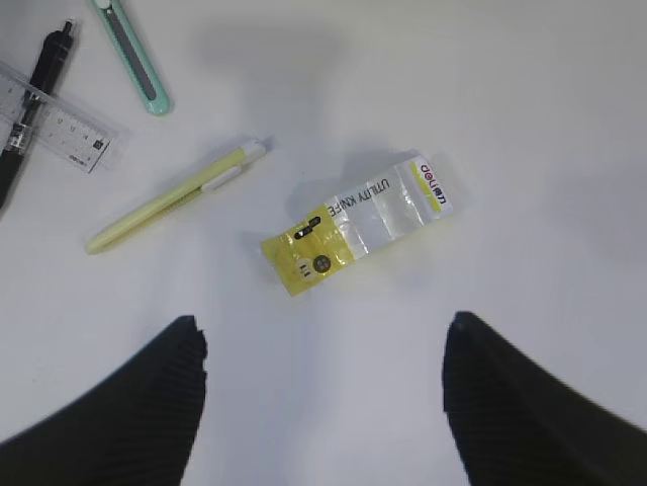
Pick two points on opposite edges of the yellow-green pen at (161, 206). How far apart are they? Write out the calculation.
Physical size ~ 12.7 cm
Edges: (87, 252), (263, 146)
Size in pixels = sqrt((263 - 87)**2 + (252 - 146)**2) = 205 px
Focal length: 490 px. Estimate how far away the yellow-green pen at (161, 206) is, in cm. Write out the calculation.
Distance from the camera = focal length * physical size / size in pixels = 490 * 12.7 / 205 = 30.4 cm
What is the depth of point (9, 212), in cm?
32.7
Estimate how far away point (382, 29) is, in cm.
32.6
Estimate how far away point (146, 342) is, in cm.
31.5
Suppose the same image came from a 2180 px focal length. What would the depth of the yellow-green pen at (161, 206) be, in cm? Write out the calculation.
Distance from the camera = focal length * physical size / size in pixels = 2180 * 12.7 / 205 = 135.1 cm
